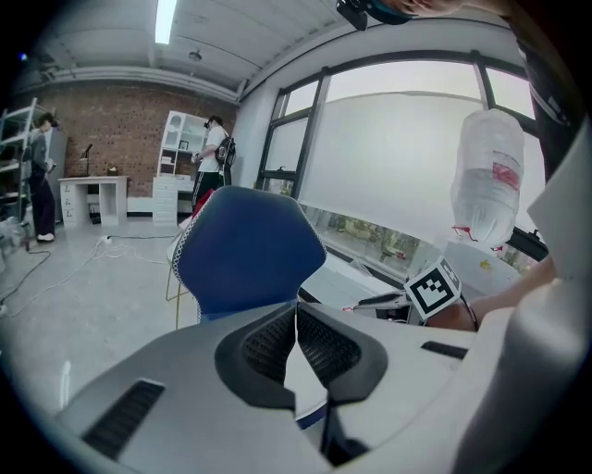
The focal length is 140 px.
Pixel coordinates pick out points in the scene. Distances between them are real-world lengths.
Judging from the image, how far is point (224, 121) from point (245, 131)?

around 0.983 meters

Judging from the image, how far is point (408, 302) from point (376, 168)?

around 1.268 meters

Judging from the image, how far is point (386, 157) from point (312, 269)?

around 1.200 meters

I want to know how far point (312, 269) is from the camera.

around 0.512 meters

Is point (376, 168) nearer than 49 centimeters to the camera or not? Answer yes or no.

no

